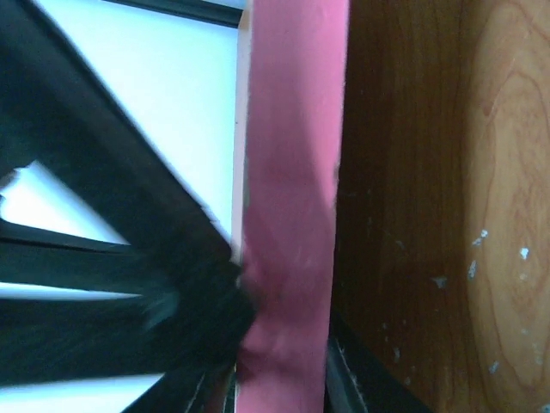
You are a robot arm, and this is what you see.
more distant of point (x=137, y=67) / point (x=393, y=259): Point (x=137, y=67).
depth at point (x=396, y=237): 6.6 inches.
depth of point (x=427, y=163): 5.9 inches.
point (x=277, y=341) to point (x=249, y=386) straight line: 0.5 inches.
